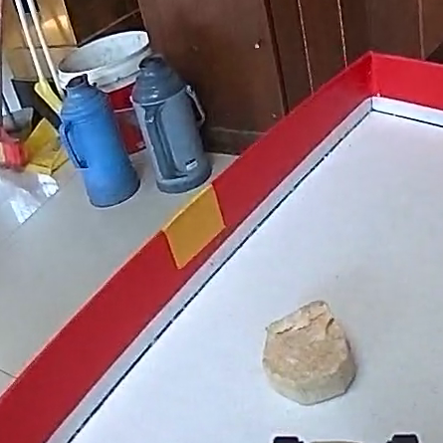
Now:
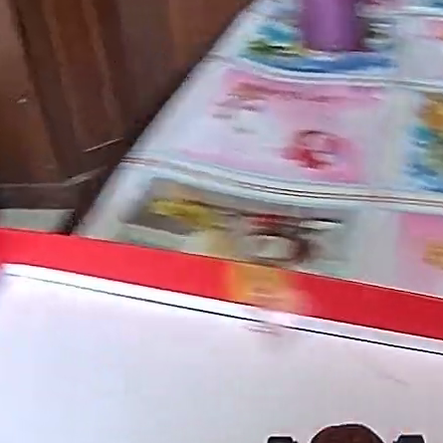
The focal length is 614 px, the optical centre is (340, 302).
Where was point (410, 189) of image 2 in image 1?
out of view
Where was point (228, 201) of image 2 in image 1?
out of view
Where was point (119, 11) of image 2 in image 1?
out of view
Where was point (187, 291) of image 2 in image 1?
out of view
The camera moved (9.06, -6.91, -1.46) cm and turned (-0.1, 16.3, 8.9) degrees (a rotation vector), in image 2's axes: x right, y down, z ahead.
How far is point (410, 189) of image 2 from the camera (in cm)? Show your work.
Same point in image 1: out of view, so can't triangulate
Depth ≈ 35.0 cm
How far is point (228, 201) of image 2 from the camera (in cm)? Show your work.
Same point in image 1: out of view, so can't triangulate
Depth ≈ 33.8 cm
